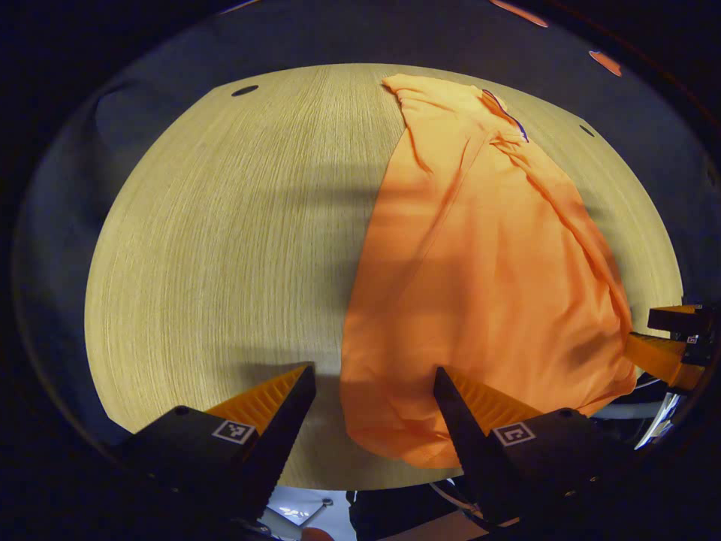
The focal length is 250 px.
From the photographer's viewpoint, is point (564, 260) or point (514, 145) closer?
point (564, 260)

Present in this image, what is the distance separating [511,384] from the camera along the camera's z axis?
0.141 metres

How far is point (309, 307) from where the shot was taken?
0.164 meters

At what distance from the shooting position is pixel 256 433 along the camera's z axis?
68 mm

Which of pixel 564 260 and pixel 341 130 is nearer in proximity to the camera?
pixel 564 260

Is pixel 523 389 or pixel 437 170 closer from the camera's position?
pixel 523 389

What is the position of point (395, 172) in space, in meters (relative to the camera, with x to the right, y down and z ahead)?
(0.031, -0.101, 0.200)

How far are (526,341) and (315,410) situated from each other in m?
0.175

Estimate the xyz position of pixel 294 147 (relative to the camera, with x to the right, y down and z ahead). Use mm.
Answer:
(-72, -146, 216)

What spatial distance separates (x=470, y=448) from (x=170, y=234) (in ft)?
0.966

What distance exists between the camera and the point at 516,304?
16.2cm

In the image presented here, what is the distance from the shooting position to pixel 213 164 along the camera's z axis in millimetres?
214

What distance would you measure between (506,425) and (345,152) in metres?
0.266

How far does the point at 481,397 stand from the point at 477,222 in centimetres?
15.3

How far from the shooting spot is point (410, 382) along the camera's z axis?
0.474 ft

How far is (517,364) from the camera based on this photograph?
0.479 feet

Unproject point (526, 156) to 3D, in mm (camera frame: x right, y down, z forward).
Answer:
(207, -167, 217)

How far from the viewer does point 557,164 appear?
0.213 m

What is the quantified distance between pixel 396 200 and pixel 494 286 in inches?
4.41

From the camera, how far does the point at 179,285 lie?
0.166m

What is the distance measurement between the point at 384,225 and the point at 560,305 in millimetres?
179
